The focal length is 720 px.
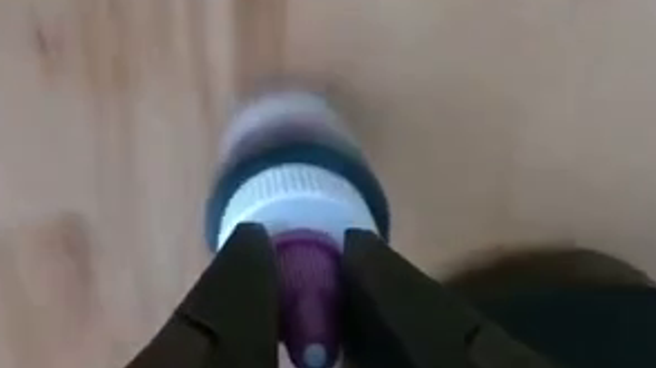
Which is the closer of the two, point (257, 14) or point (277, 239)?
point (277, 239)

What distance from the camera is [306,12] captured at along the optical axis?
0.196 m

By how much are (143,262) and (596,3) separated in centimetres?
15.4

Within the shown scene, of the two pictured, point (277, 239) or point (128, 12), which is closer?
point (277, 239)

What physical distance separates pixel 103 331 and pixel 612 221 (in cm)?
16.6

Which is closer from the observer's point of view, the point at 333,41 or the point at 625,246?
the point at 333,41

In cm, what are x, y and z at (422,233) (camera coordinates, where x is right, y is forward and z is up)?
(2.9, 23.0, -1.5)

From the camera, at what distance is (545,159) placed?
23.3 cm

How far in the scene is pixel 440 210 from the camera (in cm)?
22.9

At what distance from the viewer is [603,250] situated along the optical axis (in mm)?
251

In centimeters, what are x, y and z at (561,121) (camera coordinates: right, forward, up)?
(7.1, 23.0, 2.0)

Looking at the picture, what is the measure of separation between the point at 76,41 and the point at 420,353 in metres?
0.142

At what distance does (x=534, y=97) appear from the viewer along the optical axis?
224mm

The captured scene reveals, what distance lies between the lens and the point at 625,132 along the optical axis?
0.237 meters

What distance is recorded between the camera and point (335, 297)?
97 millimetres

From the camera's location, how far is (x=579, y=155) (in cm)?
23.5

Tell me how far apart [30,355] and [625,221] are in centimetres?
19.4

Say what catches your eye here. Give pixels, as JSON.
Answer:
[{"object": "white collar", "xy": [300, 201]}]
